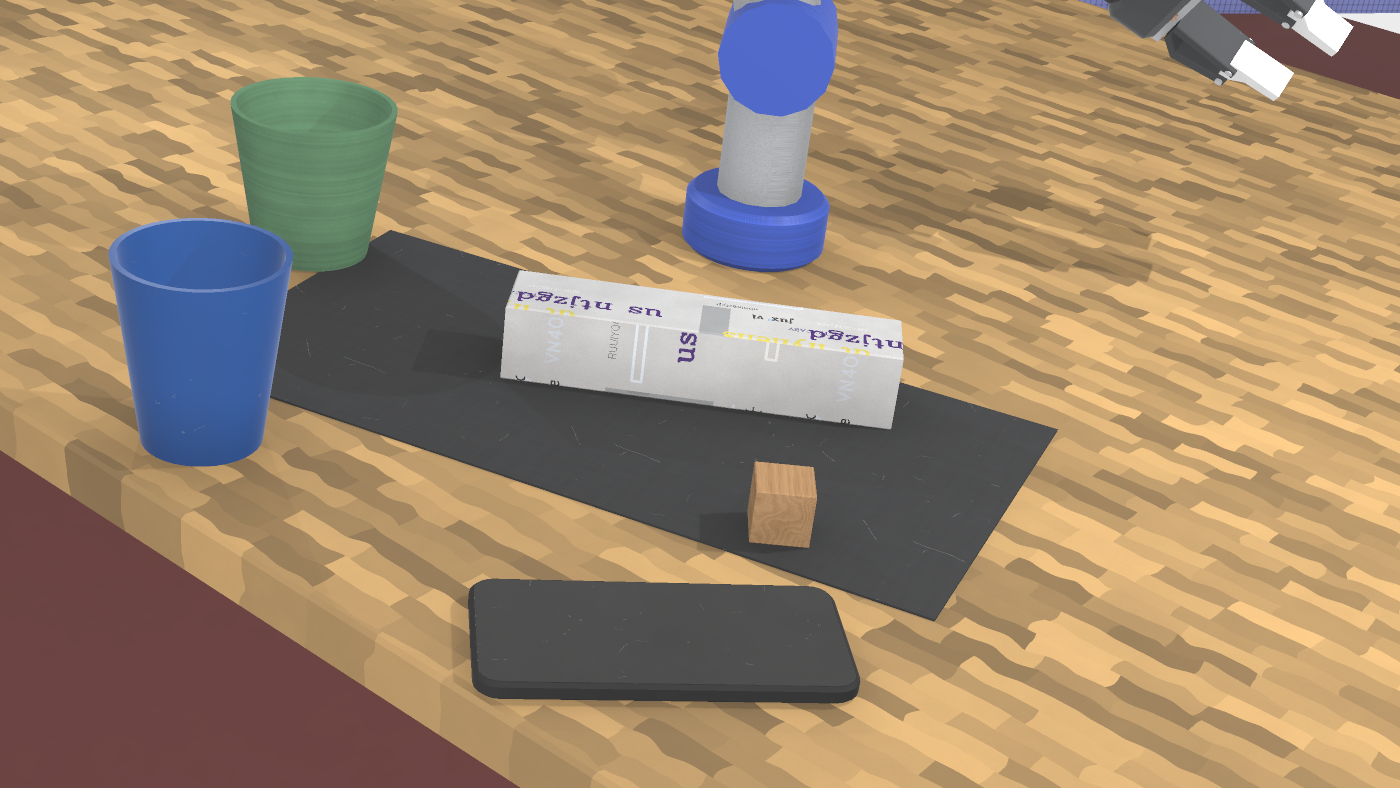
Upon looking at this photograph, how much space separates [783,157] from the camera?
45.01 inches

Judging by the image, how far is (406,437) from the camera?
940 mm

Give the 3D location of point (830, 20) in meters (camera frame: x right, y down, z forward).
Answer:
(0.073, -0.210, 1.123)

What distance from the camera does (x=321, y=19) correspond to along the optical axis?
1472mm

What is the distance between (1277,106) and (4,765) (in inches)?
55.35

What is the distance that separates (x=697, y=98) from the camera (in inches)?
55.64

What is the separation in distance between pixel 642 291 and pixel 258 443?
214mm

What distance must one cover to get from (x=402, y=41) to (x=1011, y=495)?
26.92 inches

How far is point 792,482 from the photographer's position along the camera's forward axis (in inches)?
35.04

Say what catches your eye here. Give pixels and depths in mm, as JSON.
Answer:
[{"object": "box", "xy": [702, 349], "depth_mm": 988}]

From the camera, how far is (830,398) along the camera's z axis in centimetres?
99.6

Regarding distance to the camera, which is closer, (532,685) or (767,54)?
(532,685)

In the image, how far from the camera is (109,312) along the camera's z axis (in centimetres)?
102.1

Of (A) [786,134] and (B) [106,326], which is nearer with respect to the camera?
(B) [106,326]

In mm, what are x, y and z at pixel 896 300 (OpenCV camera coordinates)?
(113, -54, 1146)

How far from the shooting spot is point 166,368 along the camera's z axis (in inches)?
34.18

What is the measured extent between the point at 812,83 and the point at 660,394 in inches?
8.61

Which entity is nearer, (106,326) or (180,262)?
(180,262)
